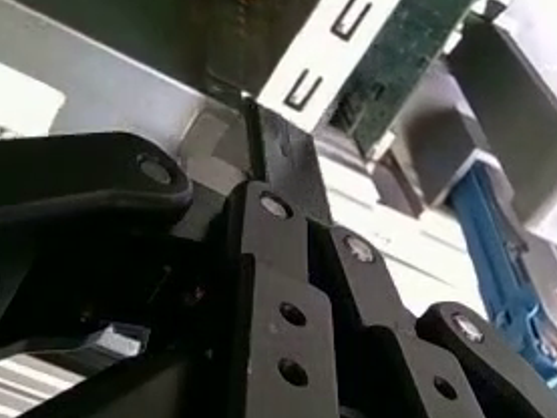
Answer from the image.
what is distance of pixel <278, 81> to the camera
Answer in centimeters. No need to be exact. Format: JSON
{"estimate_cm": 20}
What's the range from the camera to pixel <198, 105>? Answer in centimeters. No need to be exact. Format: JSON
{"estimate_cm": 22}
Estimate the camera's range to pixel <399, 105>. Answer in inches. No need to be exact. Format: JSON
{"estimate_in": 12}
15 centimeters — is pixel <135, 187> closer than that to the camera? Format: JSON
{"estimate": true}
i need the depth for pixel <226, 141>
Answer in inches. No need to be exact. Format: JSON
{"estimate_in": 6}
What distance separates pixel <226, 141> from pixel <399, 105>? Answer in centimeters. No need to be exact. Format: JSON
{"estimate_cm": 16}
